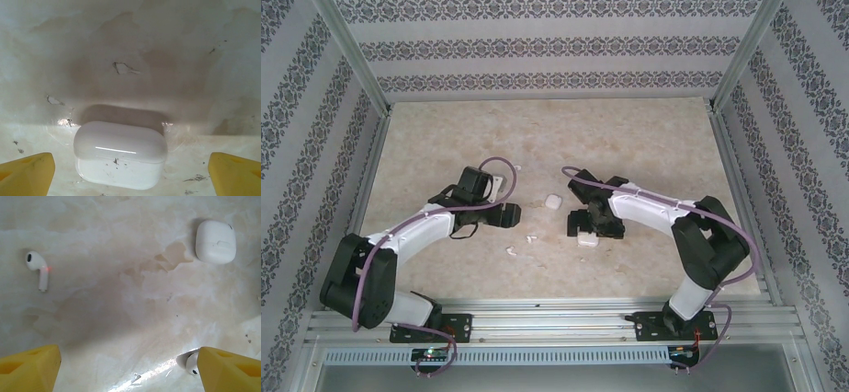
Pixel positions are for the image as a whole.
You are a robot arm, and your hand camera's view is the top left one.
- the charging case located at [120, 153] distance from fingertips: 0.009 m.
